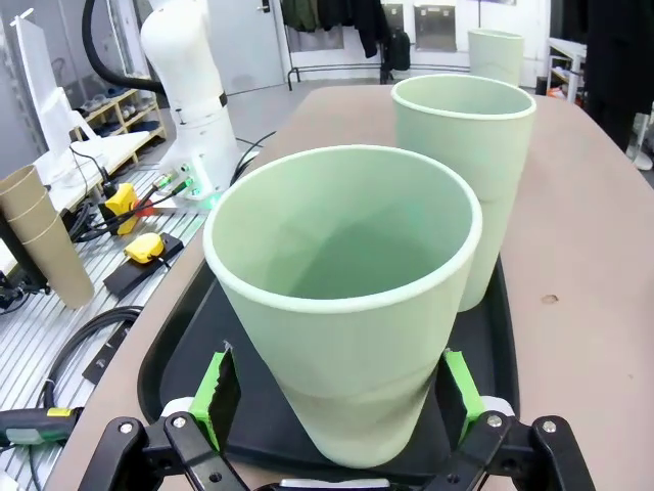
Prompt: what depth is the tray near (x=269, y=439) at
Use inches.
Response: About 8.4 inches.

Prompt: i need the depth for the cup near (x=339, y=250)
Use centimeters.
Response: About 17.2 centimeters.

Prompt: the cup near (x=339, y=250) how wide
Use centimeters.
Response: About 8.1 centimeters.

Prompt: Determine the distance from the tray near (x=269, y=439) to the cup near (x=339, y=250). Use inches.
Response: About 5.2 inches.

